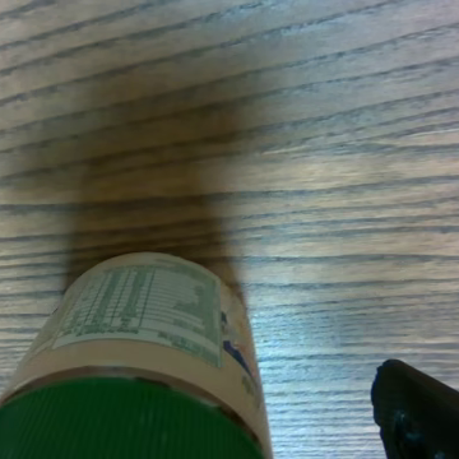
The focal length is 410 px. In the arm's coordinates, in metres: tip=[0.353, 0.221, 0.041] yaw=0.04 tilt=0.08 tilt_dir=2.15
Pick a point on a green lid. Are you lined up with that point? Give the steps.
Green lid: pixel (121, 418)
Going straight down, the gripper lands at: (182, 281)
Error right in the image ≈ -0.009 m
Error up in the image ≈ 0.011 m (measured in the arm's xy plane; from this camera angle, the point appears below the landing spot)
Image right, in the arm's axes = (cos(yaw), sin(yaw)) = (cos(0.04), sin(0.04)) = (0.999, 0.040)
Image up, in the arm's axes = (-sin(yaw), cos(yaw)) = (-0.040, 0.999)
Move = error right × image right + error up × image up = -0.009 × (0.999, 0.040) + 0.011 × (-0.040, 0.999) = (-0.009, 0.011) m
New position = tip + move = (0.353, 0.221) + (-0.009, 0.011) = (0.344, 0.232) m
Length of the move = √((-0.009)² + 0.011²) = 0.014 m
Lined up (within 0.02 m)? 0.014 < 0.02, so yes
